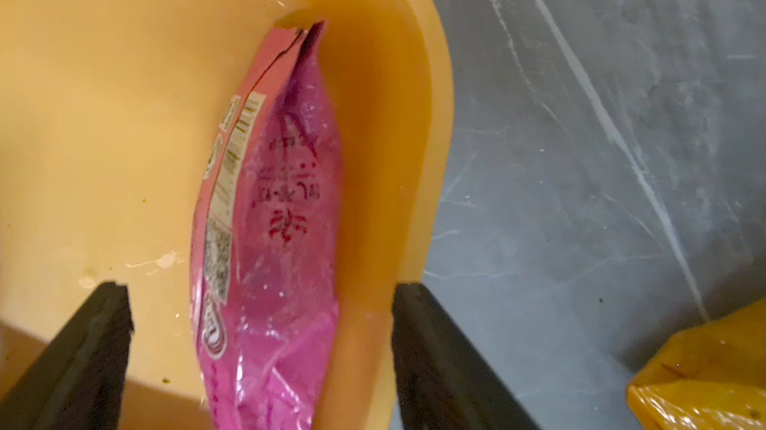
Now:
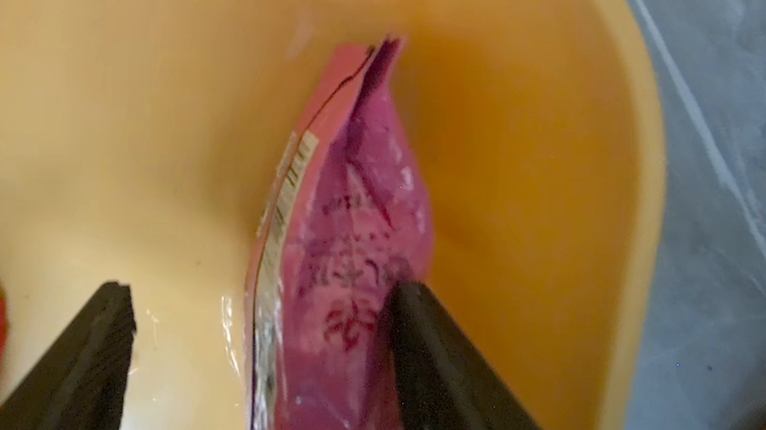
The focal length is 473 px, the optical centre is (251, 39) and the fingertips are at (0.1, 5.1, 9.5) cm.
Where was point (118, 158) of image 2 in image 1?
[83, 114]
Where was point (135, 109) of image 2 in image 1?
[96, 75]
